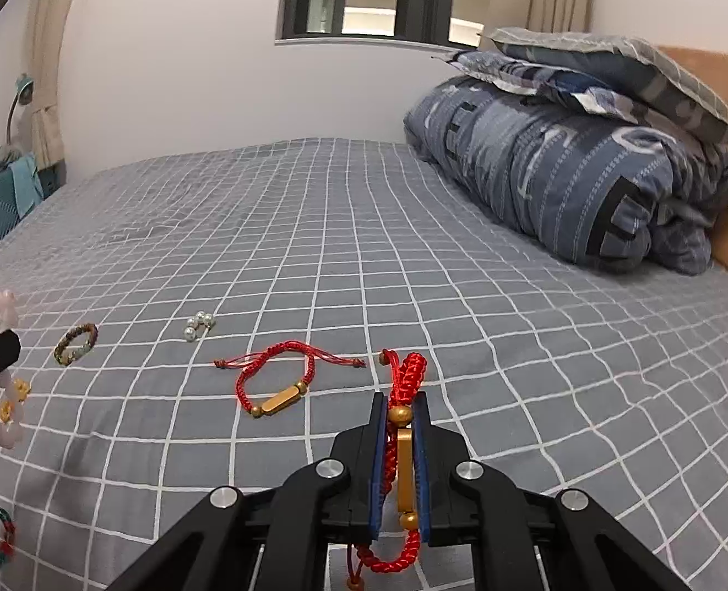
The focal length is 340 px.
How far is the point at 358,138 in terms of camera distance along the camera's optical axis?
1088 mm

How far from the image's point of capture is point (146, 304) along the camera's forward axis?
32.9 centimetres

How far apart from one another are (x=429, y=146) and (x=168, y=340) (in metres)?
0.834

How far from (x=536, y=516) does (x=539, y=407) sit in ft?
0.588

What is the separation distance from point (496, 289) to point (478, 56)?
0.699 metres

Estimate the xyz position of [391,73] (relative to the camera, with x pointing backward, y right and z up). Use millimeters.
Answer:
(-966, 68, 752)

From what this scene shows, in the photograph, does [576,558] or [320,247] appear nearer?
[576,558]

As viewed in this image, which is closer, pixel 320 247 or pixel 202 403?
pixel 202 403

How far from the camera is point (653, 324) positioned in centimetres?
28.0

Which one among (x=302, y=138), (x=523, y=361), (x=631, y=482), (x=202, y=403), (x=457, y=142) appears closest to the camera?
(x=631, y=482)

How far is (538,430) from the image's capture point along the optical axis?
19.3cm

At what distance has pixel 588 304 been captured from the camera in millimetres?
319

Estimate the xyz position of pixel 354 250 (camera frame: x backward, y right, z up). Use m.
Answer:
(-0.463, -0.014, 0.061)

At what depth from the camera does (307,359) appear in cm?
26.0

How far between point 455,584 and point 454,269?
343mm

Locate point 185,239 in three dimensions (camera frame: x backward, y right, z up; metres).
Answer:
(-0.522, -0.307, 0.100)

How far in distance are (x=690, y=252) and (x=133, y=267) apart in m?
0.966

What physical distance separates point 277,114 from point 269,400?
3.535 feet

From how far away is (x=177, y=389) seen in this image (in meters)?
0.225

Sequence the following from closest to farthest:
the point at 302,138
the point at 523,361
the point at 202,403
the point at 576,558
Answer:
the point at 576,558 < the point at 202,403 < the point at 523,361 < the point at 302,138

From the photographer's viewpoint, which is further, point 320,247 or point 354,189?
point 354,189

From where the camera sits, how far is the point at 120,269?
0.420 meters

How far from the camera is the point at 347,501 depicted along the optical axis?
0.065m
